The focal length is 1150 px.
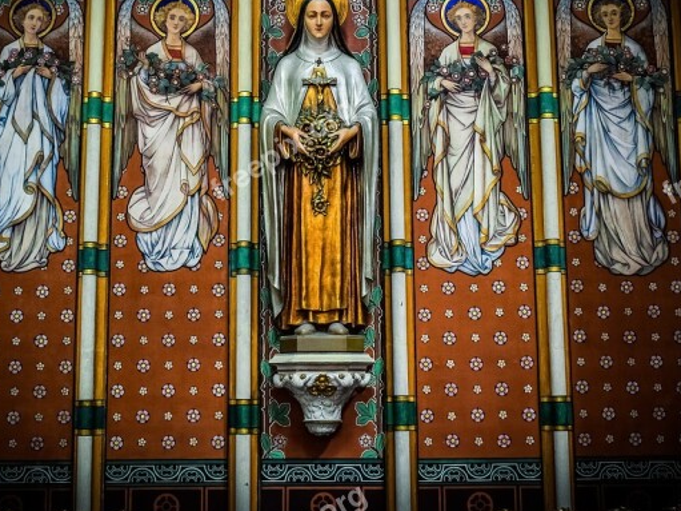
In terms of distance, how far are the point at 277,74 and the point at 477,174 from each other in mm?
1736

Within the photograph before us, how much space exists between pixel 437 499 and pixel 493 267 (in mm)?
1787

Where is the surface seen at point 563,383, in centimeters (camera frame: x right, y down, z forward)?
(166, 95, 863)

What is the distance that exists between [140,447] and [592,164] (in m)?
4.08

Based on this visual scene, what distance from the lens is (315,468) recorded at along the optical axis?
8591mm

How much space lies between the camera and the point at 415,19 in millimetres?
9127

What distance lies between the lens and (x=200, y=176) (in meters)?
8.92

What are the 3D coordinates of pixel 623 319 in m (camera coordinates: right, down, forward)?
(2.14, 0.48, 8.77)

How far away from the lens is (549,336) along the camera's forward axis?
8.71 m

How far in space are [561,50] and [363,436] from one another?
3417 mm

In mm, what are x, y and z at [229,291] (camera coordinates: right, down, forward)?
(-845, 274, 8768)

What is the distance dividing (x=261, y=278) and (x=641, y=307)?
2.90 meters

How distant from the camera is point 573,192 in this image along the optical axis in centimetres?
893

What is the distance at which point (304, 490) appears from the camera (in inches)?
337

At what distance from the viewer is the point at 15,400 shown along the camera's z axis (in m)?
8.61

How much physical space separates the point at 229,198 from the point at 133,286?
3.28 ft

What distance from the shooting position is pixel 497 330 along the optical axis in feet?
28.7

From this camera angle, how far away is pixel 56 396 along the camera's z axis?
8.62 m
